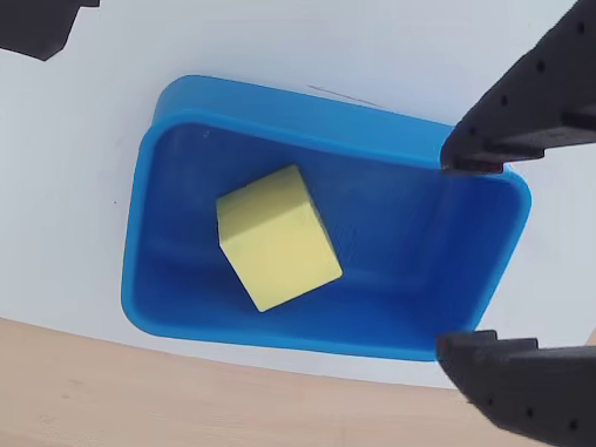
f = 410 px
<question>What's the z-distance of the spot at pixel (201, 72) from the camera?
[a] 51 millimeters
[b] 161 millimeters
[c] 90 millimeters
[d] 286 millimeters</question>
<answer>d</answer>
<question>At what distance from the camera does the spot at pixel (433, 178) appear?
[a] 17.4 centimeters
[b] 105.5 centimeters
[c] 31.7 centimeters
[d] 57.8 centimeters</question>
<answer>c</answer>
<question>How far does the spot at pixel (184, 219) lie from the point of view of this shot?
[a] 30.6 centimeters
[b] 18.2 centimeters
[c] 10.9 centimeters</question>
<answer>a</answer>
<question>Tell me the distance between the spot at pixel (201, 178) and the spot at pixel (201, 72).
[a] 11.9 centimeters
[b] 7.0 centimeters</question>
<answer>b</answer>
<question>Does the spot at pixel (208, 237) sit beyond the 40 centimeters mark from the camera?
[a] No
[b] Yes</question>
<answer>a</answer>
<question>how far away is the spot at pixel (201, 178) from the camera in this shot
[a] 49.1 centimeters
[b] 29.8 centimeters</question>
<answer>b</answer>
